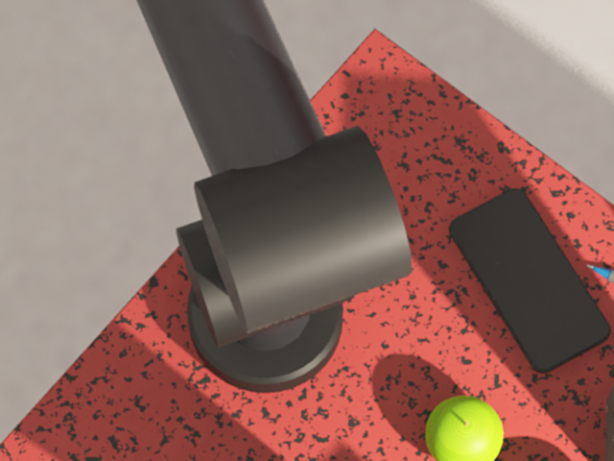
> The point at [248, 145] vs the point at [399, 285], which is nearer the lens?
the point at [248, 145]
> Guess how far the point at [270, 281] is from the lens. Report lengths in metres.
about 1.26 m
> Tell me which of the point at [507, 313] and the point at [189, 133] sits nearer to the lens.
the point at [507, 313]
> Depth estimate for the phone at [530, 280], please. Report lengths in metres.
about 1.79 m
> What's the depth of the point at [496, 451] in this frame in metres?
about 1.71 m
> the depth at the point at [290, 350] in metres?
about 1.74 m
